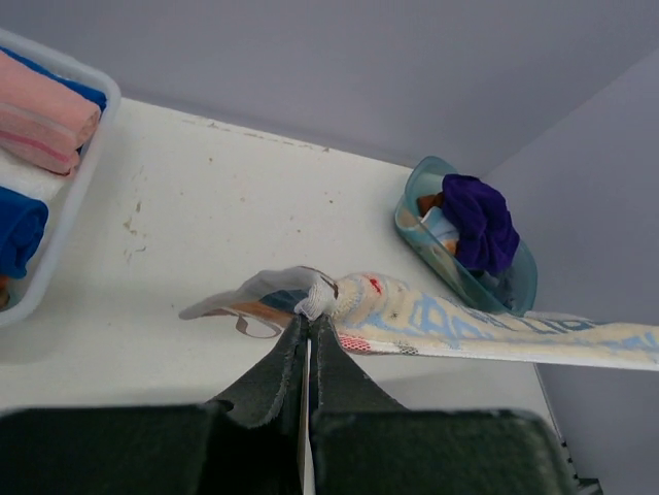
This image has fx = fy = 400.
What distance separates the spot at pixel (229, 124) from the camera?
73.1 centimetres
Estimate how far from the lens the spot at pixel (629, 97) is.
80.0 centimetres
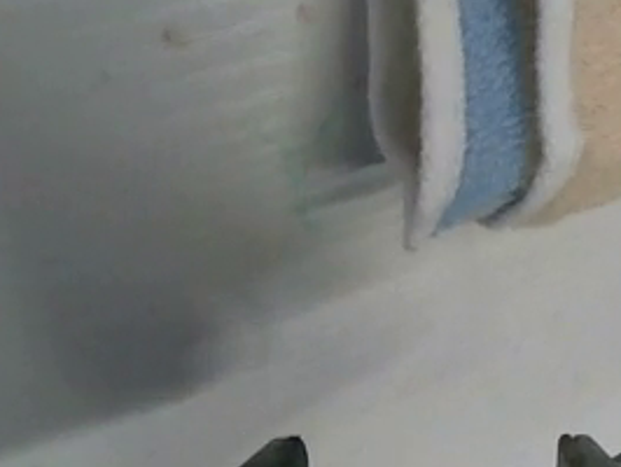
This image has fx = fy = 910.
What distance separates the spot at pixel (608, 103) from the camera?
12.7 centimetres
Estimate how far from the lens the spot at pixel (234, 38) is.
12.4 centimetres
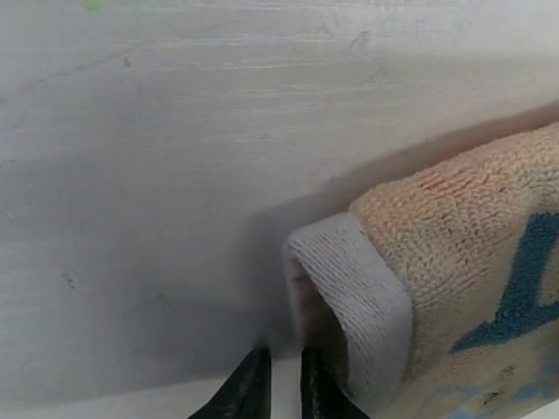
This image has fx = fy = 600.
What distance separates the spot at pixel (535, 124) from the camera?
12.7 centimetres
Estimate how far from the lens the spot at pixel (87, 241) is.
10.9 centimetres
